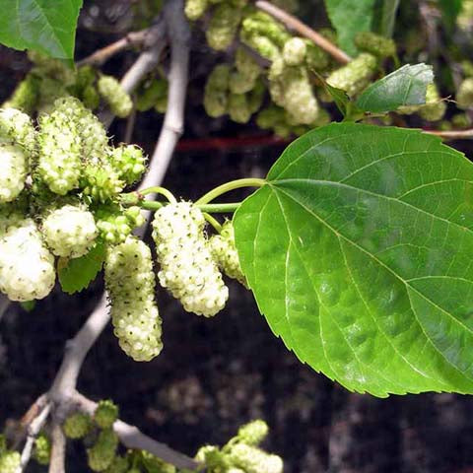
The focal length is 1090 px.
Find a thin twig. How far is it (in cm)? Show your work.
Position in the image: (141, 64)
Endpoints: (104, 125), (165, 23)
Apparent size = sqrt((165 - 104)^2 + (125 - 23)^2) = 119 px
True size: about 3.4 cm
Depth = focal length * true size / apparent size = 1090 * 3.4 / 119 = 31.1 cm
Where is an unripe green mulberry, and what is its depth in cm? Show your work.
Position in the image: (133, 300)
Endpoints: (125, 240), (143, 361)
Apparent size = sqrt((143 - 125)^2 + (361 - 240)^2) = 122 px
True size: about 2.4 cm
Depth = focal length * true size / apparent size = 1090 * 2.4 / 122 = 21.4 cm
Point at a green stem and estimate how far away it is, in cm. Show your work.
Position in the image: (201, 207)
Endpoints: (137, 204), (236, 208)
Apparent size = sqrt((236 - 137)^2 + (208 - 204)^2) = 99 px
True size: about 2.0 cm
Depth = focal length * true size / apparent size = 1090 * 2.0 / 99 = 22.0 cm
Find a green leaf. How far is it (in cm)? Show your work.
Position in the image: (397, 90)
Endpoints: (358, 106), (433, 74)
Apparent size = sqrt((433 - 358)^2 + (106 - 74)^2) = 82 px
True size: about 1.6 cm
Depth = focal length * true size / apparent size = 1090 * 1.6 / 82 = 21.3 cm
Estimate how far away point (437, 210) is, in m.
0.217
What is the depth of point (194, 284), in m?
0.208
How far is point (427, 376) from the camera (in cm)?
22.0
